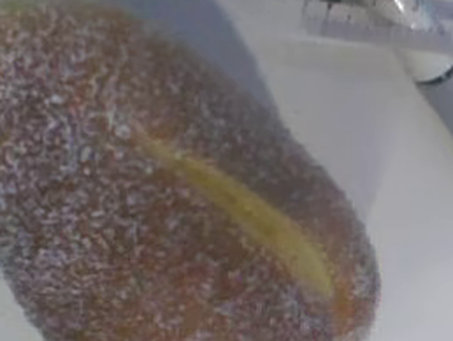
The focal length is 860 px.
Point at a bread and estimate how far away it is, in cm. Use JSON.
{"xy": [176, 246], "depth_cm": 14.2}
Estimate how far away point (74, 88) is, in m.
0.146
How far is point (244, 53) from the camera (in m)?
0.193
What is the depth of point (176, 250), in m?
0.142
